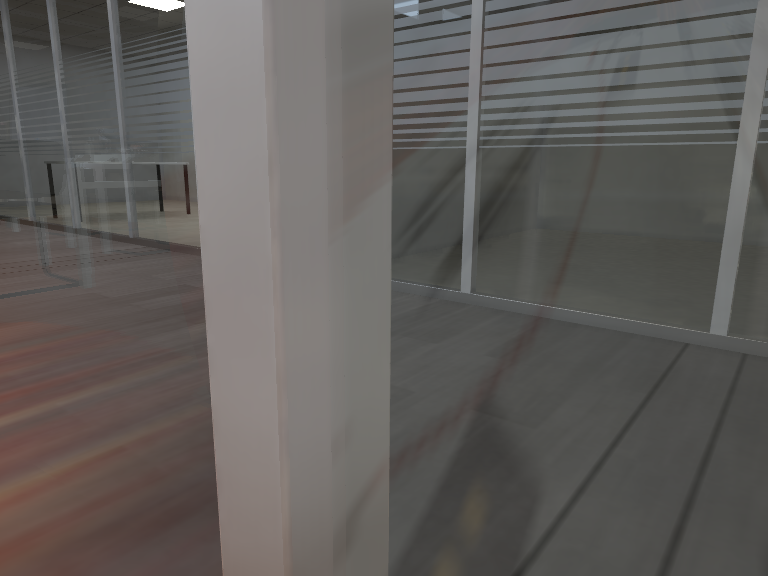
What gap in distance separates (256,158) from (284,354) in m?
0.078

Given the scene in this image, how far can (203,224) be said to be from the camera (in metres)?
0.234

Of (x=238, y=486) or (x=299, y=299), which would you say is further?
(x=238, y=486)

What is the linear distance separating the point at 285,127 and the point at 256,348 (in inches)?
3.56

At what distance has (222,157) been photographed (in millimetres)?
219

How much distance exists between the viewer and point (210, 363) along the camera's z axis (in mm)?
249

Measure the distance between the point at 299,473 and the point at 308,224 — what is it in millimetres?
109

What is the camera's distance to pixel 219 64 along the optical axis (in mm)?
210

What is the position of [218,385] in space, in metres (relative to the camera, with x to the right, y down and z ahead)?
(-0.076, 0.045, 0.248)

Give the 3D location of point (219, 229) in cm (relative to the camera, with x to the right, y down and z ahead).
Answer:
(-6.9, -2.5, 22.8)

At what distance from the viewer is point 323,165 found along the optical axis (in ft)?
0.737

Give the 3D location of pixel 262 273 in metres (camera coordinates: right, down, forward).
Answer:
(-0.049, -0.006, 0.217)

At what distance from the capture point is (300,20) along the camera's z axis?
204mm

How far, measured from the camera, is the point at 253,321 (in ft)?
0.740

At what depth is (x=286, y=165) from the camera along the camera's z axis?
20.8 cm

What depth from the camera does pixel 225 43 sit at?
206 mm

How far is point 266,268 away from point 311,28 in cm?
9.4

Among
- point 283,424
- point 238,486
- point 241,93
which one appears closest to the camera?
point 241,93

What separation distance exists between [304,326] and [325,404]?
4.2 centimetres

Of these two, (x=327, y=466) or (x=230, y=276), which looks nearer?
(x=230, y=276)

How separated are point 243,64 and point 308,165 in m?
0.044

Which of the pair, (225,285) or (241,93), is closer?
(241,93)

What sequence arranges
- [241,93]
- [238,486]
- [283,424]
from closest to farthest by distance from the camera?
[241,93]
[283,424]
[238,486]
